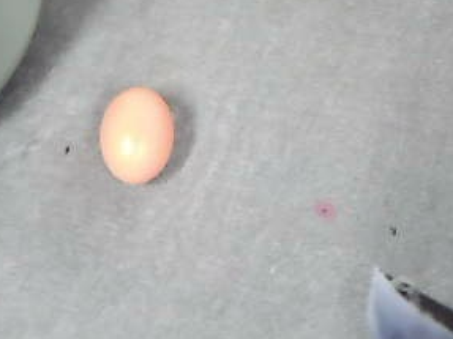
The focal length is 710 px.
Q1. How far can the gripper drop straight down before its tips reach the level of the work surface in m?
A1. 0.247

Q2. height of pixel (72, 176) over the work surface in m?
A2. 0.000

